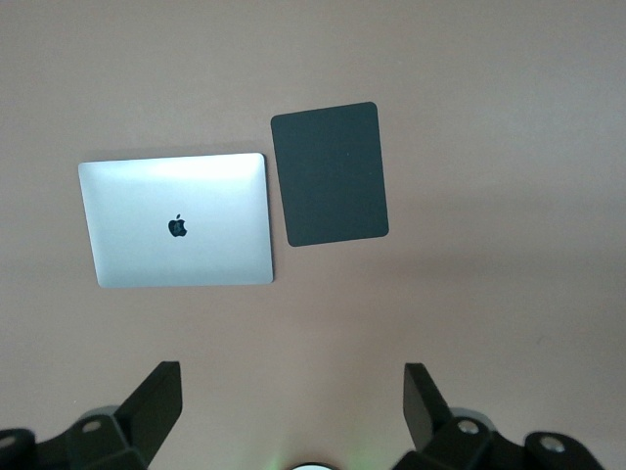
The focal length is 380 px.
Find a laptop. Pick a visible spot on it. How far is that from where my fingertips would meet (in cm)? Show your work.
Where the fingertips would meet: at (292, 382), depth ≈ 16.4 cm
Laptop: at (181, 220), depth ≈ 61.7 cm
Ahead = object depth − fingertip depth = 61.7 − 16.4 = 45.3 cm
Right of the fingertips ≈ -20.9 cm
Down from the fingertips ≈ -9.2 cm
Total distance = √(ahead² + right² + down²) = √(45.3² + (-20.9)² + (-9.2)²) = 50.7 cm
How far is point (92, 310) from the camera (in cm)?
66.8
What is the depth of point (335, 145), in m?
0.587
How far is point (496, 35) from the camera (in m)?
0.546
